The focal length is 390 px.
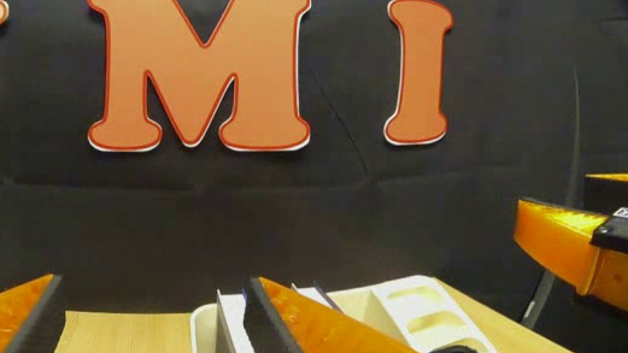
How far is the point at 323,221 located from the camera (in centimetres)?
73.2

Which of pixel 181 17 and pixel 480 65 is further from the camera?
pixel 480 65

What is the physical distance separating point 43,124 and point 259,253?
48.1 cm

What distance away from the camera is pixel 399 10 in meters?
0.71

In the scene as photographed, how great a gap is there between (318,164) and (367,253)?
0.762 ft

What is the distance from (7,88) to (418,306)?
774 mm

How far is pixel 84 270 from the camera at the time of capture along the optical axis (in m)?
0.62

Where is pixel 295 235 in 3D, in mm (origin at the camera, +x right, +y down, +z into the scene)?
(-29, 126, 730)

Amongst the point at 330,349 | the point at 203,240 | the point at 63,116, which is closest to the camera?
the point at 330,349

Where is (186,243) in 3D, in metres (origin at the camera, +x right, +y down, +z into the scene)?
(-0.224, 0.143, 0.665)

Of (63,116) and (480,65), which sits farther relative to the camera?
(480,65)

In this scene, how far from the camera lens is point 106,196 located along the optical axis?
0.59m

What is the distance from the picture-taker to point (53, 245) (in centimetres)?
58.4

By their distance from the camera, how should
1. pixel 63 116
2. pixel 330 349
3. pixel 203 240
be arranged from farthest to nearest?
pixel 203 240
pixel 63 116
pixel 330 349

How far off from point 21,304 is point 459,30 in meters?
0.91

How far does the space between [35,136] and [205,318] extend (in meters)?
0.45

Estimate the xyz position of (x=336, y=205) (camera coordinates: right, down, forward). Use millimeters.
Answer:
(45, 61, 729)

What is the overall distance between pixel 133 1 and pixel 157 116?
0.23 m

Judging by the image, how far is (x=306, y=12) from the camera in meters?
0.64

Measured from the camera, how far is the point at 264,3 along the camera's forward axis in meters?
0.61

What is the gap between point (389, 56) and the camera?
2.356 ft

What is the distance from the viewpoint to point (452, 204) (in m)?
0.83

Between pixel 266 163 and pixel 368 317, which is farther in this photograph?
pixel 266 163
